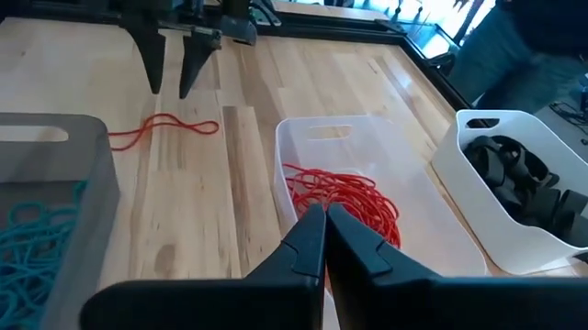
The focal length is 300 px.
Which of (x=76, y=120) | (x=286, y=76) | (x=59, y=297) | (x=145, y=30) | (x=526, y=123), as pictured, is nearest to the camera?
(x=59, y=297)

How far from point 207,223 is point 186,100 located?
200mm

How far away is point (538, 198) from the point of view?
33.2 cm

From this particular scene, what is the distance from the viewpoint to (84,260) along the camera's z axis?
21.0 centimetres

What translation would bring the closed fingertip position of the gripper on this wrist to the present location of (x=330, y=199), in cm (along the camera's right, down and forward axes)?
(2.3, 1.8, 21.9)

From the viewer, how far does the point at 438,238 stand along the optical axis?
342 millimetres

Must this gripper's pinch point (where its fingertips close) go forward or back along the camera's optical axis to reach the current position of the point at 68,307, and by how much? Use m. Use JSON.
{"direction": "forward", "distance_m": 0.079}

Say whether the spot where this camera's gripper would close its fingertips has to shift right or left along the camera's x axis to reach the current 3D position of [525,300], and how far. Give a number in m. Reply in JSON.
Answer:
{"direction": "right", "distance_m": 0.016}

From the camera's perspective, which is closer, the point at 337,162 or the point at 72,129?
the point at 72,129

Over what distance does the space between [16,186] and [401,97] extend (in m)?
0.535

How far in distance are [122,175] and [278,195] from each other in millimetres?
167

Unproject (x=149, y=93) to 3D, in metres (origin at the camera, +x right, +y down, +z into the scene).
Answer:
(-0.208, -0.099, 0.410)

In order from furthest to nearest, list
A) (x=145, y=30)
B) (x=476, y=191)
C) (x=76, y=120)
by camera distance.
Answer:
1. (x=476, y=191)
2. (x=145, y=30)
3. (x=76, y=120)

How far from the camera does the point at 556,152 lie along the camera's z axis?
1.247 ft

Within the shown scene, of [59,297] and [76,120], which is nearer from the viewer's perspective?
[59,297]

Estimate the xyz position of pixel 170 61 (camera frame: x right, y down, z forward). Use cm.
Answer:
(-20.4, -16.4, 46.9)

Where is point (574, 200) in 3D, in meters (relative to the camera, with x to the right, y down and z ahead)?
(0.302, 0.038, 0.326)

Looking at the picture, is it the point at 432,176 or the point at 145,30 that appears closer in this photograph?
the point at 145,30

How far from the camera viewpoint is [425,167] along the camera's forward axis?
0.420m

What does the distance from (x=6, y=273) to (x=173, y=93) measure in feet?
0.900

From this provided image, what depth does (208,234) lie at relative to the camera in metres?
0.291

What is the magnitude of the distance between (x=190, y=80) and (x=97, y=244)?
198mm

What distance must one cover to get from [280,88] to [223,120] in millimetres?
121

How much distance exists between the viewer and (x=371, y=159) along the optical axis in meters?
0.408

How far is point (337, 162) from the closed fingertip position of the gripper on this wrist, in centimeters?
28.4

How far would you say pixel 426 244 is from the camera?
1.092 feet

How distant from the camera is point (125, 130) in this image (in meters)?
0.358
